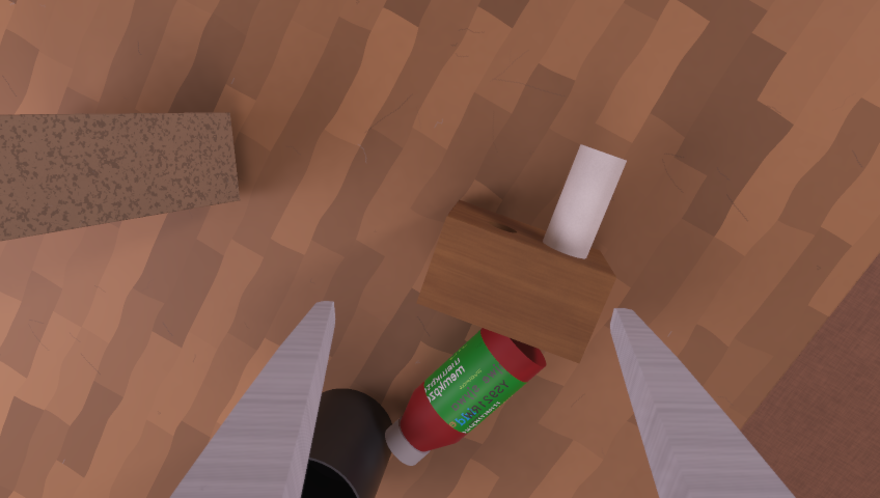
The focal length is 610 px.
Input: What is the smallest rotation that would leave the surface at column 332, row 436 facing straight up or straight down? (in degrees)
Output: 90°
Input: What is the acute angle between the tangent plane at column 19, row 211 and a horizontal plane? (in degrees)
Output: 68°
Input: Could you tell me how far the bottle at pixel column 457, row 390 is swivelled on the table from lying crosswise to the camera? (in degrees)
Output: 46°
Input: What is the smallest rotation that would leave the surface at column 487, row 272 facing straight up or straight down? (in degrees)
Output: 0°
